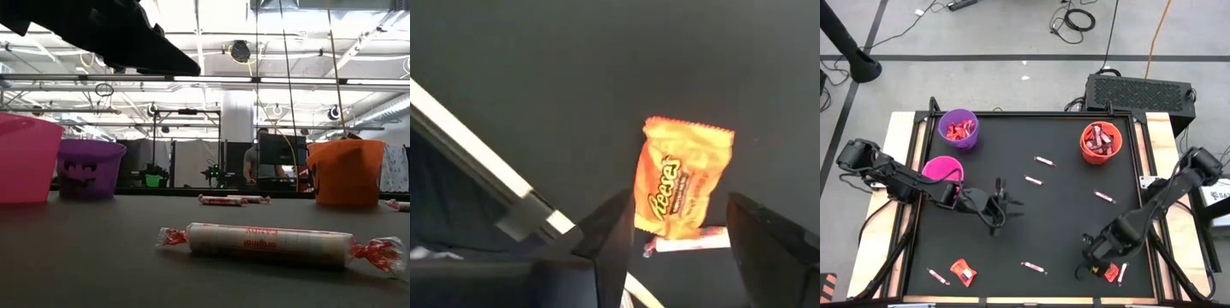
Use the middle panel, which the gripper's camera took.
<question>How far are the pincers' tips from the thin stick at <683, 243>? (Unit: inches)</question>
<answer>About 4.0 in.</answer>
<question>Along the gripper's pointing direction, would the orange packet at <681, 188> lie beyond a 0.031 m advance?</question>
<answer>Yes.</answer>
